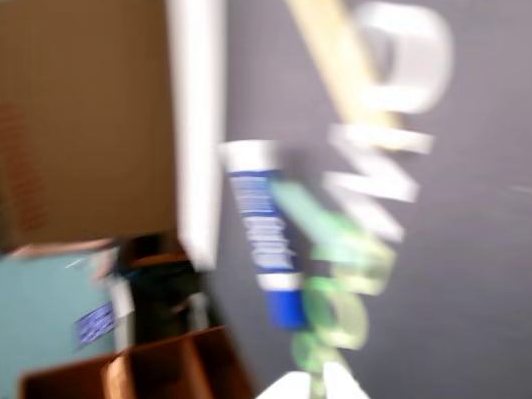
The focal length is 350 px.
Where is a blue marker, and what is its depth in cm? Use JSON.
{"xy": [252, 164], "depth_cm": 20.9}
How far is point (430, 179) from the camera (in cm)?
13.9
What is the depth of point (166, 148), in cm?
47.5
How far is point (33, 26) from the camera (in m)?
0.346
